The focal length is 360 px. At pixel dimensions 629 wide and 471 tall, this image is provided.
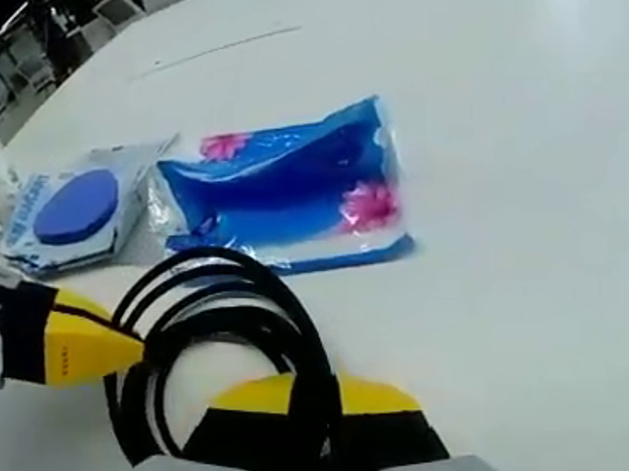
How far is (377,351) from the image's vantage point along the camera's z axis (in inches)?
5.35

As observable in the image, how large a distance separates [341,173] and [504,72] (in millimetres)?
163

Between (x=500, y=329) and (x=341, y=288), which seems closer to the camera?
(x=500, y=329)

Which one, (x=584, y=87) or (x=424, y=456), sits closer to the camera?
(x=424, y=456)

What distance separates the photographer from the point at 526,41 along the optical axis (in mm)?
244

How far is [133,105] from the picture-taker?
37.9 cm

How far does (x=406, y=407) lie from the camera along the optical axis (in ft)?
0.278

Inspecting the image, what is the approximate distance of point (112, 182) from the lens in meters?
0.254

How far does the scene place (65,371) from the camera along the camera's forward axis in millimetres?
111

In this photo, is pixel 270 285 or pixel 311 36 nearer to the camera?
pixel 270 285

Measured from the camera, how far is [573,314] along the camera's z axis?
0.117 meters

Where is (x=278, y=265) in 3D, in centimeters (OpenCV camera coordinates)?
(-1.7, 1.4, 17.0)

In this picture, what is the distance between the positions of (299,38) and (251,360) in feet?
1.119

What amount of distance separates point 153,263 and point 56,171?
221 millimetres

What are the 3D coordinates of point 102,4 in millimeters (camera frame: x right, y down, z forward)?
(-1729, -1862, 2071)

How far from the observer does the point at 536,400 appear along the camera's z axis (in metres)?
0.104

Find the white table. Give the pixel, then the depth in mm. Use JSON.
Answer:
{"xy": [567, 146], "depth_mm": 167}

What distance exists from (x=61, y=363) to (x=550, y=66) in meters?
0.356
